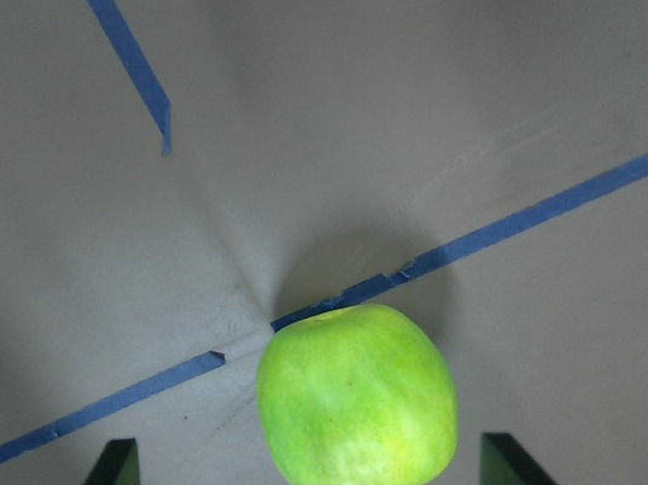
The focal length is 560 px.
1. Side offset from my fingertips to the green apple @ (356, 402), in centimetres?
Right by 2.3 cm.
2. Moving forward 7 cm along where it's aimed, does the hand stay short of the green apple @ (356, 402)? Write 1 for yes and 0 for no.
0
